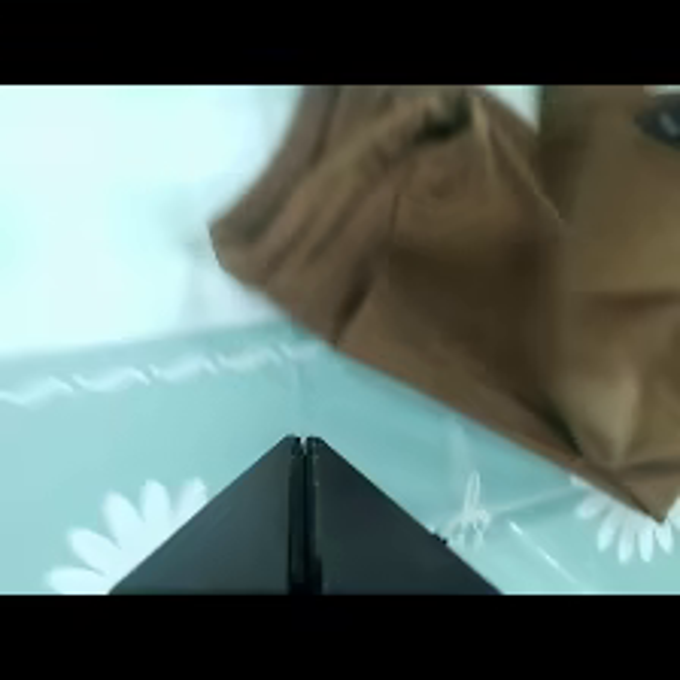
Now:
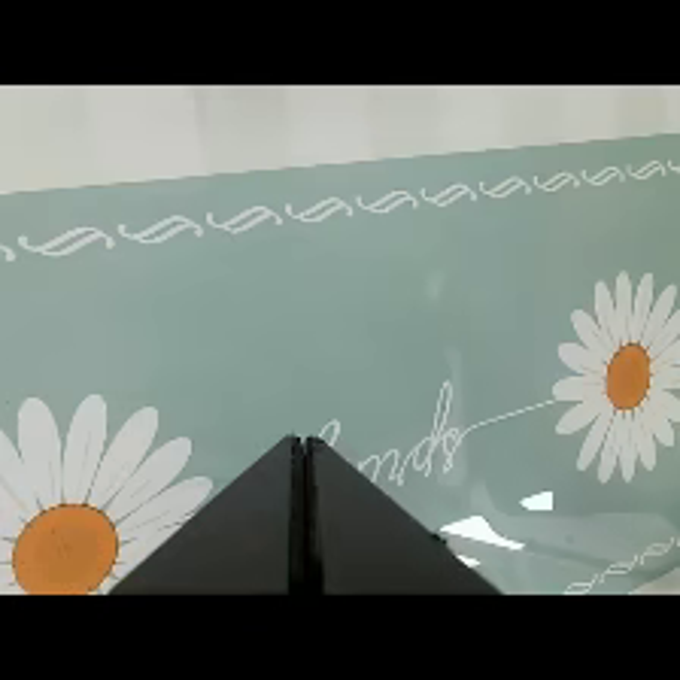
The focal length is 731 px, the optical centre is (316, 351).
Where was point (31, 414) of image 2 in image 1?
[151, 497]
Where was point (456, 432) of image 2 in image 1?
[486, 515]
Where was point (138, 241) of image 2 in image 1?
[230, 366]
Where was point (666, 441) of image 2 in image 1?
out of view
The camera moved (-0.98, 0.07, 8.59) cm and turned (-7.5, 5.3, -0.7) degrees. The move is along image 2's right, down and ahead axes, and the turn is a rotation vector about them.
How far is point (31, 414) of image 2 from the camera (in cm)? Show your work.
Same point in image 1: (151, 497)
Lens distortion: small
With the camera's turn undone = (151, 497) rotated by (7.5, -5.3, 0.7) degrees = (80, 399)
Shift in x = 80 − 31 = 49 px
Pixels from centre = 80 − 316 = -236 px
Depth = (focal length × move right − pixels from centre × move ahead) / shift = (731 × (-0.98) − (-236) × 8.59) / 49 = (-716.38 − (-2027.24)) / 49 = 1310.86 / 49 = 26.8 cm
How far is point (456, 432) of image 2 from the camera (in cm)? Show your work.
Same point in image 1: (486, 515)
Lens distortion: small
With the camera's turn undone = (486, 515) rotated by (7.5, -5.3, 0.7) degrees = (412, 416)
Shift in x = 412 − 456 = -44 px
Pixels from centre = 412 − 316 = 96 px
Depth = (focal length × move right − pixels from centre × move ahead) / shift = (731 × (-0.98) − 96 × 8.59) / (-44) = (-716.38 − 824.64) / (-44) = -1541.02 / (-44) = 35.0 cm
